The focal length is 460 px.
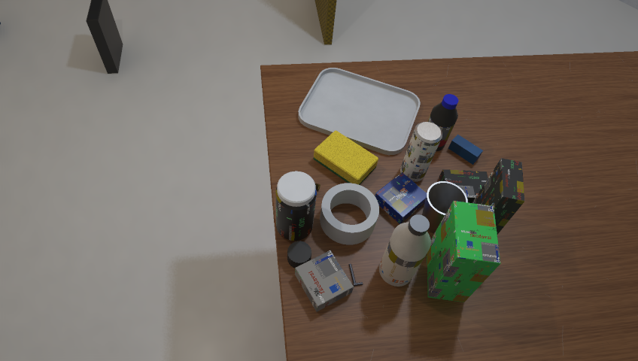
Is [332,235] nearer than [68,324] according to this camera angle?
Yes

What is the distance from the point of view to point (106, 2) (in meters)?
2.028

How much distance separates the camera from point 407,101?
107.8cm

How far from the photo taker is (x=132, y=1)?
2453mm

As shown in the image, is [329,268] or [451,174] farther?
[451,174]

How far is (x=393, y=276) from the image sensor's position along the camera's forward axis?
0.787m

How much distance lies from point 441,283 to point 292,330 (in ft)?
0.848

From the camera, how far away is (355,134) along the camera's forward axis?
100.8 centimetres

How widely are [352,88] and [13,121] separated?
5.287ft

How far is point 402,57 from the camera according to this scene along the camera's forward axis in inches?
92.08

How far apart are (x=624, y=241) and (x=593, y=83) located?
46.3 centimetres

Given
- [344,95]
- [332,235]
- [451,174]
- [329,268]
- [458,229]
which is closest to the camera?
[458,229]

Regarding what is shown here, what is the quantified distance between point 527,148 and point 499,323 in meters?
0.426

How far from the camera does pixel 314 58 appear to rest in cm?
228.9

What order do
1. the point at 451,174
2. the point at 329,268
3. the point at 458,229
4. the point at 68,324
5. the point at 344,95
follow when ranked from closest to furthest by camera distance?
the point at 458,229
the point at 329,268
the point at 451,174
the point at 344,95
the point at 68,324

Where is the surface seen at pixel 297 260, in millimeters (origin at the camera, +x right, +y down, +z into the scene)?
(-38, 141, 801)

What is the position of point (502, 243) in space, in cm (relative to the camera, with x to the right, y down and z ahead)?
(35.3, 12.1, 87.9)

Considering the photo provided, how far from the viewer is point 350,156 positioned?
934 millimetres

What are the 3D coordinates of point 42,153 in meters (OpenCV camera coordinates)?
(-1.120, -0.108, 1.846)

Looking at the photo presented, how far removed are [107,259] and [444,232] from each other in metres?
1.291

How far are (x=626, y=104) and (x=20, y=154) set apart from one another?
2.088 meters

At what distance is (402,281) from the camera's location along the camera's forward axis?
79.6 centimetres

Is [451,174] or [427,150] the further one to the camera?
[451,174]
